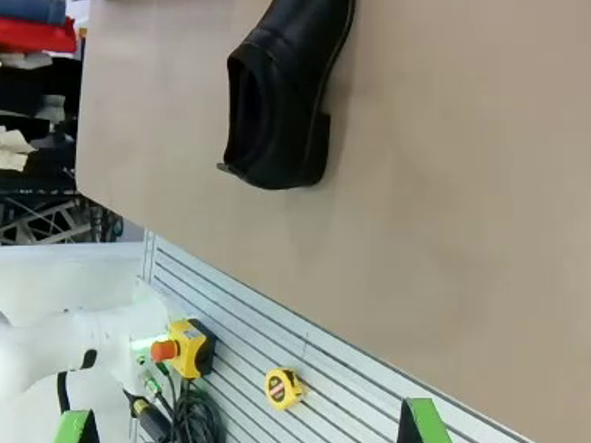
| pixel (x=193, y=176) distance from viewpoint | 29.3 in |
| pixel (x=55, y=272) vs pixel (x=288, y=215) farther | pixel (x=55, y=272) |
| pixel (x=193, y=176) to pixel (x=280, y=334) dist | 10.6 in |
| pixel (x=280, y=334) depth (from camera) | 32.6 in |
